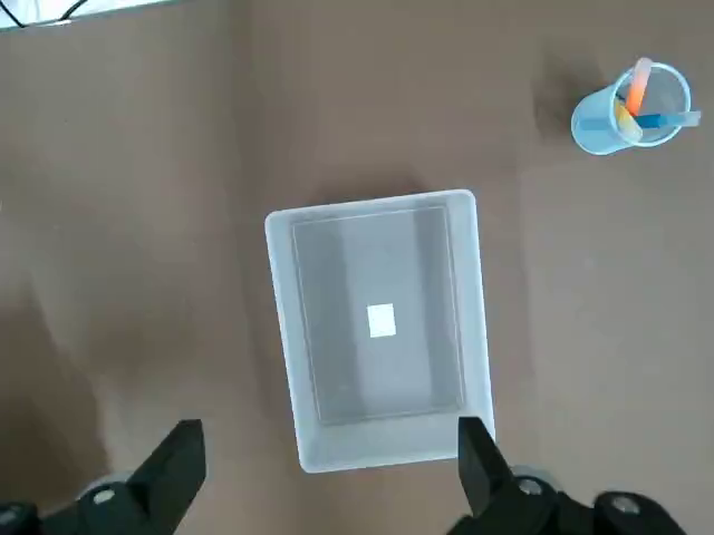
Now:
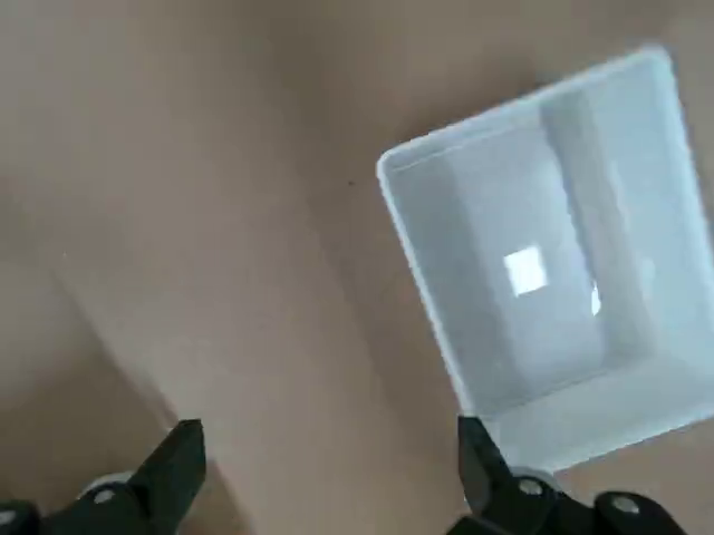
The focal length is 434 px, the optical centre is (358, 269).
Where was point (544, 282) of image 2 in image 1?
[393, 332]
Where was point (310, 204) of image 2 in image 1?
[234, 232]
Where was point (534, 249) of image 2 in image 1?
[391, 305]
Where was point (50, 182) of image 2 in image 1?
[54, 170]
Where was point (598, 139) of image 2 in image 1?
[452, 238]
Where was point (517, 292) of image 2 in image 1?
[370, 335]
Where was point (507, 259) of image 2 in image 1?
[368, 308]
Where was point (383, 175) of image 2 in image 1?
[268, 230]
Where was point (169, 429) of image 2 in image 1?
[89, 372]
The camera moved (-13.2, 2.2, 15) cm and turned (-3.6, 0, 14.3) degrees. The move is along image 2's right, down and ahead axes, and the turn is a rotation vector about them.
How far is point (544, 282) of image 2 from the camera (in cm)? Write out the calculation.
Same point in image 1: (393, 332)
Lens distortion: small
Corrected for the turn = (393, 332) rotated by (3.6, 0, -14.3) degrees = (404, 294)
Parallax in x = 404 - 544 = -140 px
Pixels from centre = 404 - 358 = 46 px
Depth = (focal length * move right - pixels from centre * move ahead) / parallax = (434 * (-13.2) - 46 * 15) / (-140) = (-5728.8 - 690) / (-140) = -6418.8 / (-140) = 45.8 cm
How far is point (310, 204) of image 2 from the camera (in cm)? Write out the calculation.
Same point in image 1: (234, 232)
Lens distortion: small
Corrected for the turn = (234, 232) rotated by (3.6, 0, -14.3) degrees = (225, 237)
Parallax in x = 225 - 310 = -85 px
Pixels from centre = 225 - 358 = -133 px
Depth = (focal length * move right - pixels from centre * move ahead) / parallax = (434 * (-13.2) - (-133) * 15) / (-85) = (-5728.8 - (-1995)) / (-85) = -3733.8 / (-85) = 43.9 cm
